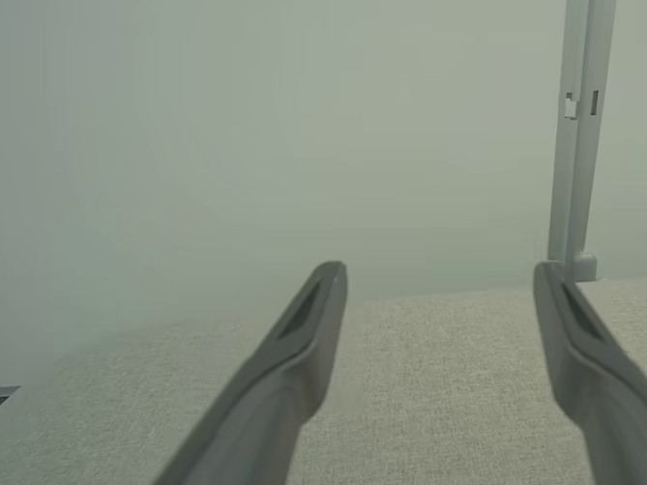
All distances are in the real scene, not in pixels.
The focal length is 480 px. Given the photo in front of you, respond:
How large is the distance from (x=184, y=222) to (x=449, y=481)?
58.3 centimetres

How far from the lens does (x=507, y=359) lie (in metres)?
0.322

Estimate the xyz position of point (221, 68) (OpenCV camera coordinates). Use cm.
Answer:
(-12.5, -22.3, 64.5)

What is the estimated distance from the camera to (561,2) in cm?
55.6

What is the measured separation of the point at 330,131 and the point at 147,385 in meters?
0.405

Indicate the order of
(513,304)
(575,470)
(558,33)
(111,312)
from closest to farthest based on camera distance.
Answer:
(575,470) → (513,304) → (558,33) → (111,312)

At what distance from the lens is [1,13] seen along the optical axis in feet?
2.131

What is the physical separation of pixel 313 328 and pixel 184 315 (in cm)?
75.5

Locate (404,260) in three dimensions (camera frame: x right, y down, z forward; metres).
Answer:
(0.126, 0.027, 0.725)

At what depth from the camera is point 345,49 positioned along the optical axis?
2.017 ft

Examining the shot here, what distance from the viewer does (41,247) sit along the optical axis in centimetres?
78.2

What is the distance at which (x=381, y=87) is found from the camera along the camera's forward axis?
62.7 cm

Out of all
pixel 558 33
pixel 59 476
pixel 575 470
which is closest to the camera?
pixel 575 470

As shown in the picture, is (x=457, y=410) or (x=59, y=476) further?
(x=59, y=476)

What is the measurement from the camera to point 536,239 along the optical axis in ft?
2.258

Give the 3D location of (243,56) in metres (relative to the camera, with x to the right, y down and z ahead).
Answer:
(-0.098, -0.236, 0.635)

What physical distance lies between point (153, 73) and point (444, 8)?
0.379 metres

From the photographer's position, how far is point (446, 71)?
608mm

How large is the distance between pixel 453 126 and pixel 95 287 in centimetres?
59.2

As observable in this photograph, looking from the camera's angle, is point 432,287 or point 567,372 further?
point 432,287

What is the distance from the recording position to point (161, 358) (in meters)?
0.412

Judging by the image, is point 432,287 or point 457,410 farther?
point 432,287

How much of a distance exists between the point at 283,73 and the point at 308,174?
135 mm
